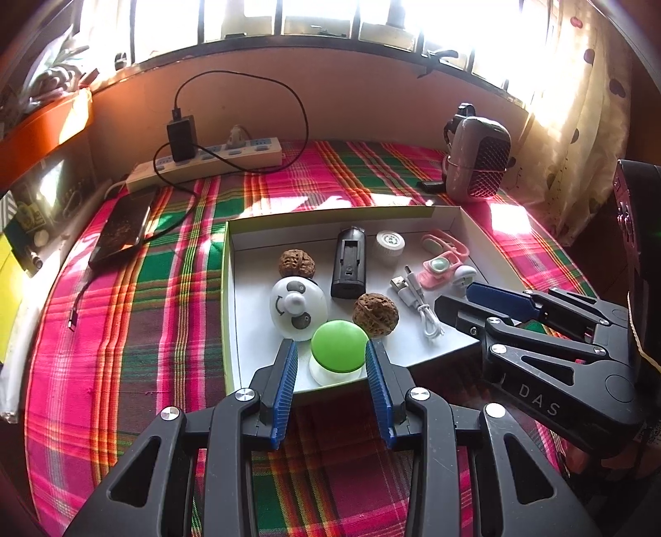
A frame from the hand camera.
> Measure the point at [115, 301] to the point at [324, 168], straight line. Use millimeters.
326 millimeters.
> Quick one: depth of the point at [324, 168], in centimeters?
35.9 centimeters.
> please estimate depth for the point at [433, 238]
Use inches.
9.2 inches.
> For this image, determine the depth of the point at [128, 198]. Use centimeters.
26.9 centimeters.
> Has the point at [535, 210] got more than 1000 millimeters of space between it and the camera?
No.
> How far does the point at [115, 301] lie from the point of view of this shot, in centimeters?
17.2 centimeters.
